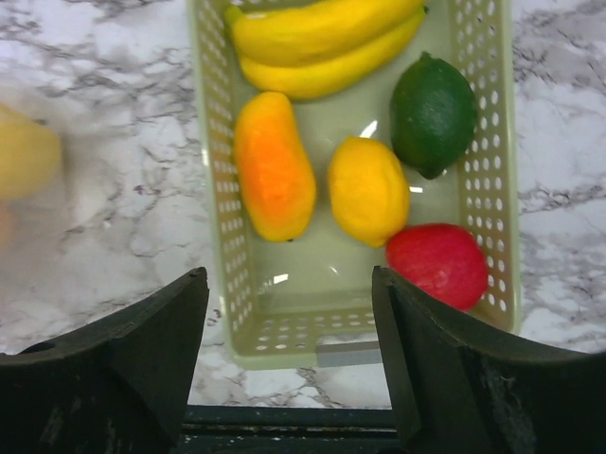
Between the banana at (x=322, y=43) and the dark green fruit at (x=435, y=113), which has the larger pixel column number, counting from the image's left edge: the dark green fruit at (x=435, y=113) or the banana at (x=322, y=43)?
the dark green fruit

Of the two ends of the x-interval covering the orange-yellow fruit at (x=273, y=165) and the dark green fruit at (x=435, y=113), which, right or left, is set by the dark green fruit at (x=435, y=113)?
right

If the lemon at (x=368, y=189) should be pushed toward the orange-yellow fruit at (x=273, y=165), do the fingers go on its left or right side in the camera image?
right

